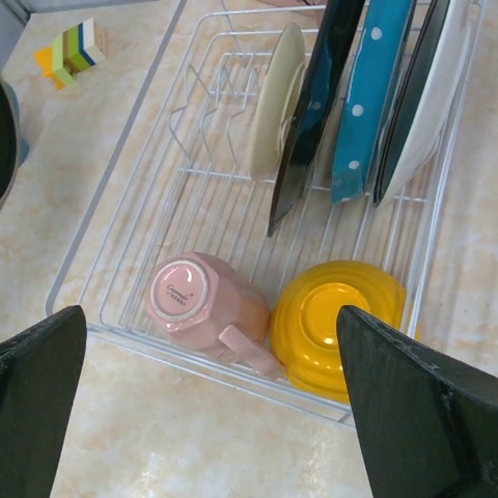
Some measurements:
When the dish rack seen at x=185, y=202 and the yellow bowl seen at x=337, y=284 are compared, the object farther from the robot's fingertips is the dish rack.
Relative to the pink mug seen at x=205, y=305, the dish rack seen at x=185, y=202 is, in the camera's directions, 3.3 centimetres left, 9.7 centimetres up and 21.0 centimetres forward.
